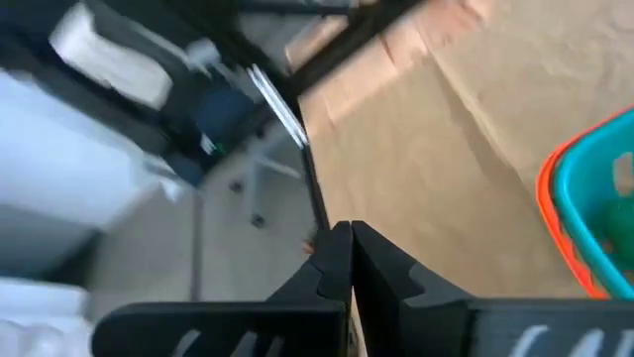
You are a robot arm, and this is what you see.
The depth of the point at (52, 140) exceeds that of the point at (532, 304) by 96.1 inches.
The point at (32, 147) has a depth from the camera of 97.3 inches.
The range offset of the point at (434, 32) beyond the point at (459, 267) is 6.2 inches.
